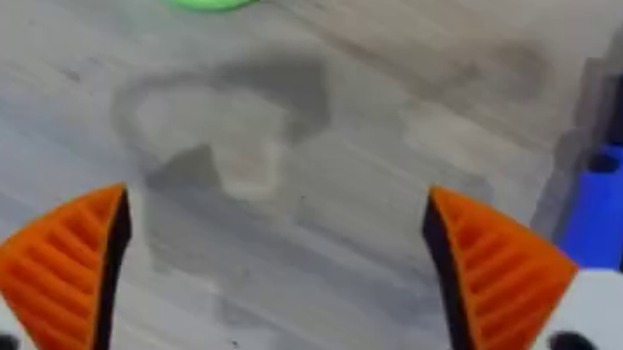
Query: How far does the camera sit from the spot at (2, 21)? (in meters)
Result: 0.310 m.
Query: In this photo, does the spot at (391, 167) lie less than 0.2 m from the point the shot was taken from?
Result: No.
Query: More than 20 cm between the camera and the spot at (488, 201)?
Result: Yes.
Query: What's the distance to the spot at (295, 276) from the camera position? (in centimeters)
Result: 35.2 cm.
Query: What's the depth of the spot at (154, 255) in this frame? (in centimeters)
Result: 34.0 cm.
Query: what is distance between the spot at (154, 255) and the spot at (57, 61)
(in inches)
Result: 4.5 in.
